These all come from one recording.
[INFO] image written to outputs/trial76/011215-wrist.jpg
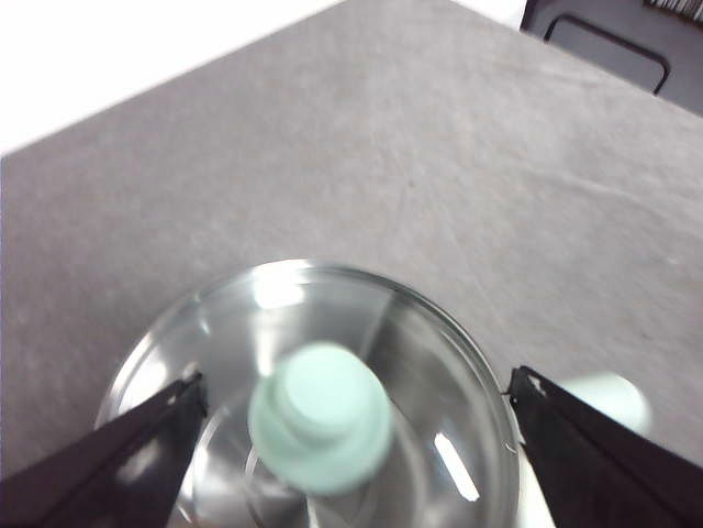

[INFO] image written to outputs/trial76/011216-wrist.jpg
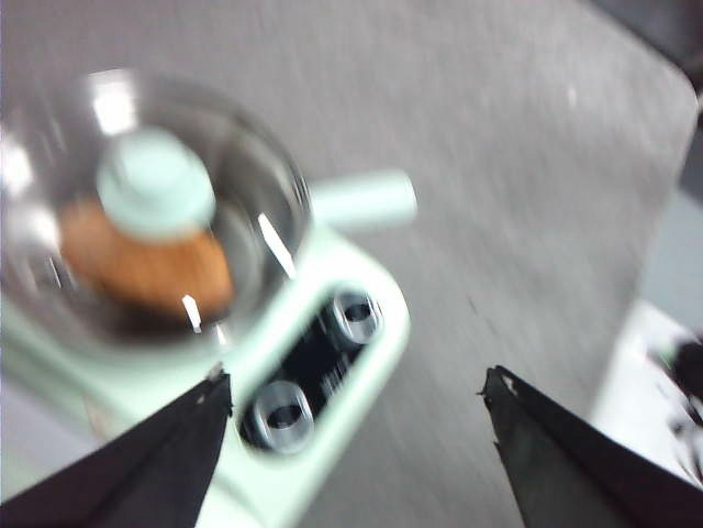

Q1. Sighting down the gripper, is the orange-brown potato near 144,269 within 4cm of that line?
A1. Nope.

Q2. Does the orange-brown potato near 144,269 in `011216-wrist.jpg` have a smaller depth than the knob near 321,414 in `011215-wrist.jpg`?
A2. Nope.

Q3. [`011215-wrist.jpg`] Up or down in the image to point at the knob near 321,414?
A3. Down.

